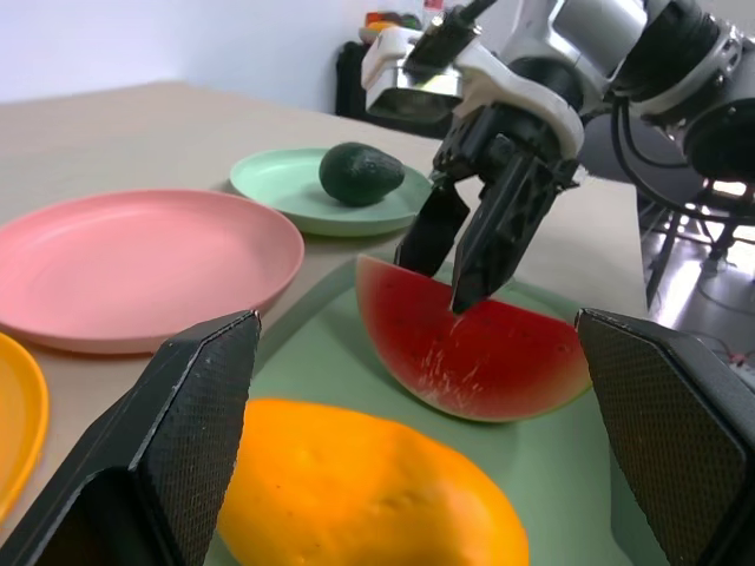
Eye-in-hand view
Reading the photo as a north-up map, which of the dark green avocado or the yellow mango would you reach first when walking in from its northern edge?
the dark green avocado

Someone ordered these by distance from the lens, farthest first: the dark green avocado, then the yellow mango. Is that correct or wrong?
correct

